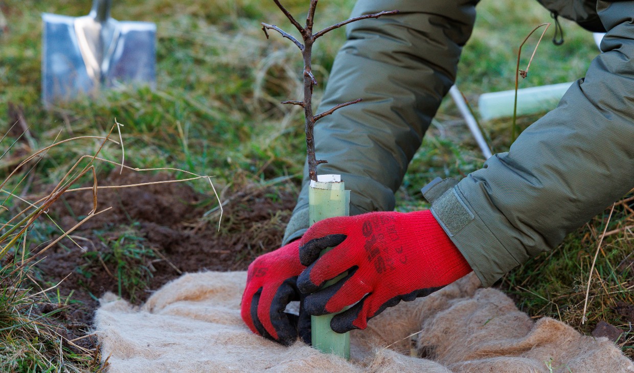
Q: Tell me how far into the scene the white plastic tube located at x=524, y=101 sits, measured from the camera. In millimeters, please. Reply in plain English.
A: From the viewpoint of this photo, the white plastic tube located at x=524, y=101 is 1383 millimeters away.
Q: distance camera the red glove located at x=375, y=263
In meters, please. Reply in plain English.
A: From the lens, the red glove located at x=375, y=263 is about 0.811 meters away.
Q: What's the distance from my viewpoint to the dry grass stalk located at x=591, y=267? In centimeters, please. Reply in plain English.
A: Along the camera's viewing axis, the dry grass stalk located at x=591, y=267 is 91.3 centimeters out.
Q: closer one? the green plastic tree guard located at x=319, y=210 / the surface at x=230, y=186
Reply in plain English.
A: Of the green plastic tree guard located at x=319, y=210 and the surface at x=230, y=186, the shallower in depth is the green plastic tree guard located at x=319, y=210.
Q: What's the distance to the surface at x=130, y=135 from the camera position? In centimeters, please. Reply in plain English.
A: The surface at x=130, y=135 appears at a camera distance of 137.7 centimeters.
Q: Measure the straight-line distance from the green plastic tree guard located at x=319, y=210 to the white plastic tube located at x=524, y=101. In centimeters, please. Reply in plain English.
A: The green plastic tree guard located at x=319, y=210 and the white plastic tube located at x=524, y=101 are 68.0 centimeters apart.
